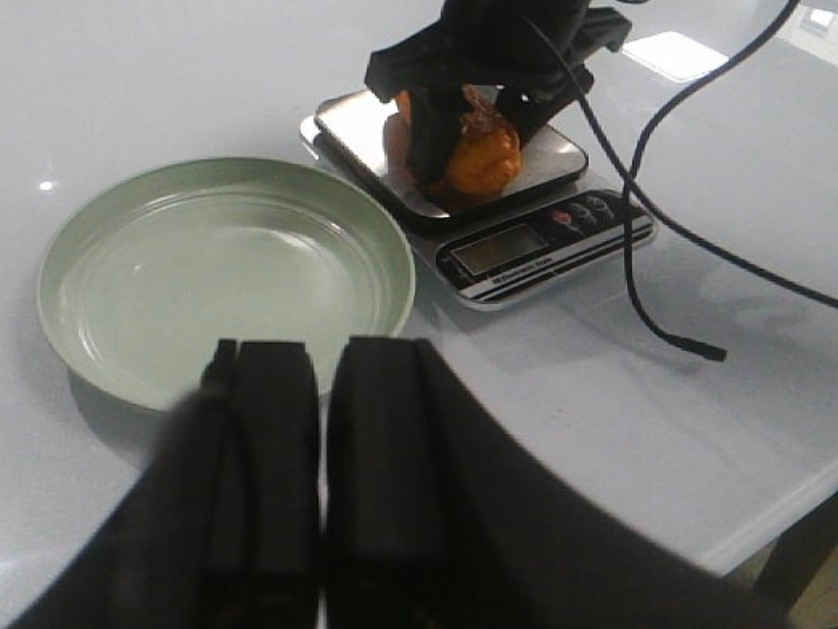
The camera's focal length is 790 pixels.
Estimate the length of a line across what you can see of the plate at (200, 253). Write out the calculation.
Actual size ≈ 19.3 cm
Edge pixels: (39, 299), (410, 259)
Apparent size = √((410 − 39)² + (299 − 259)²) = 373 px
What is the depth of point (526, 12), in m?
0.371
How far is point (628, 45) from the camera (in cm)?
70.5
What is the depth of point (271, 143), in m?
0.564
